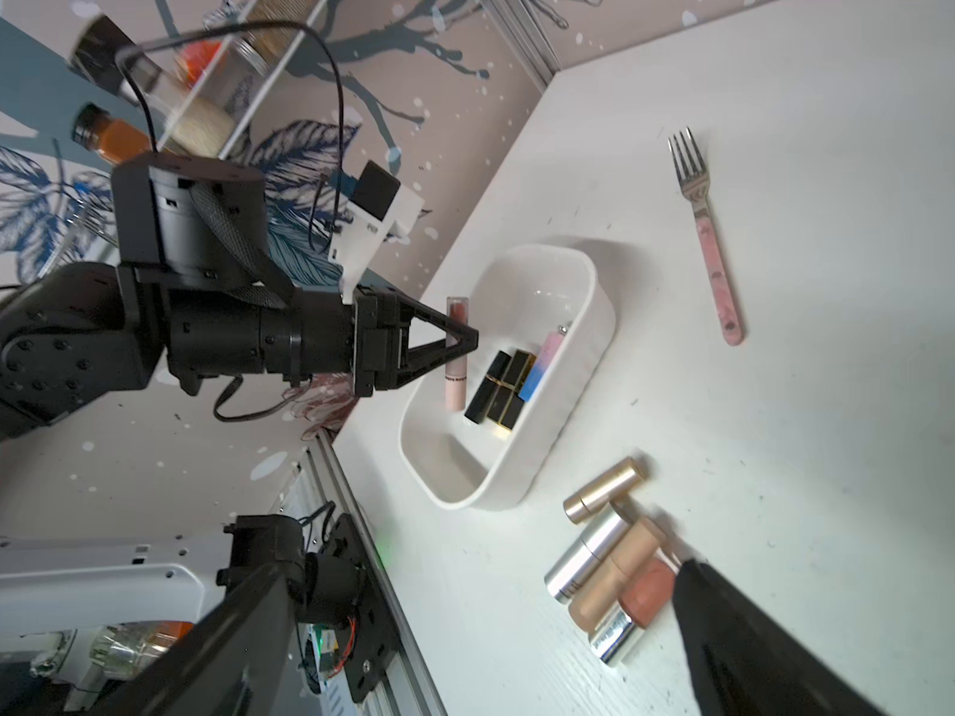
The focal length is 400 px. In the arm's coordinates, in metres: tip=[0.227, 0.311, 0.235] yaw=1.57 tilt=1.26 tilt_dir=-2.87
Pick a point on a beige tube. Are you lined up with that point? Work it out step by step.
Beige tube: pixel (613, 576)
Spot straight below the gripper: (740, 662)
Gap right in the image ≈ -0.056 m
Gap up in the image ≈ 0.046 m
Image right, in the arm's axes = (cos(yaw), sin(yaw)) = (cos(1.57), sin(1.57)) = (0.001, 1.000)
Image up, in the arm's axes = (-sin(yaw), cos(yaw)) = (-1.000, 0.001)
Move = gap right × image right + gap up × image up = -0.056 × (0.001, 1.000) + 0.046 × (-1.000, 0.001) = (-0.046, -0.056) m
Target = tip + move = (0.227, 0.311) + (-0.046, -0.056) = (0.181, 0.255) m
Length of the move = √((-0.046)² + (-0.056)²) = 0.072 m
Lined up (within 0.02 m)? 0.072 ≥ 0.02, so no
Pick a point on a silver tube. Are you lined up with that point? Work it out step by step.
Silver tube: pixel (585, 555)
Spot straight below the gripper: (740, 662)
Gap right in the image ≈ -0.074 m
Gap up in the image ≈ 0.061 m
Image right, in the arm's axes = (cos(yaw), sin(yaw)) = (cos(1.57), sin(1.57)) = (0.001, 1.000)
Image up, in the arm's axes = (-sin(yaw), cos(yaw)) = (-1.000, 0.001)
Move = gap right × image right + gap up × image up = -0.074 × (0.001, 1.000) + 0.061 × (-1.000, 0.001) = (-0.061, -0.074) m
Target = tip + move = (0.227, 0.311) + (-0.061, -0.074) = (0.166, 0.237) m
Length of the move = √((-0.061)² + (-0.074)²) = 0.096 m
Lined up (within 0.02 m)? 0.096 ≥ 0.02, so no
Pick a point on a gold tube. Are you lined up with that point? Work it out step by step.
Gold tube: pixel (604, 489)
Spot straight below the gripper: (740, 662)
Gap right in the image ≈ -0.051 m
Gap up in the image ≈ 0.099 m
Image right, in the arm's axes = (cos(yaw), sin(yaw)) = (cos(1.57), sin(1.57)) = (0.001, 1.000)
Image up, in the arm's axes = (-sin(yaw), cos(yaw)) = (-1.000, 0.001)
Move = gap right × image right + gap up × image up = -0.051 × (0.001, 1.000) + 0.099 × (-1.000, 0.001) = (-0.099, -0.051) m
Target = tip + move = (0.227, 0.311) + (-0.099, -0.051) = (0.128, 0.260) m
Length of the move = √((-0.099)² + (-0.051)²) = 0.111 m
Lined up (within 0.02 m)? 0.111 ≥ 0.02, so no
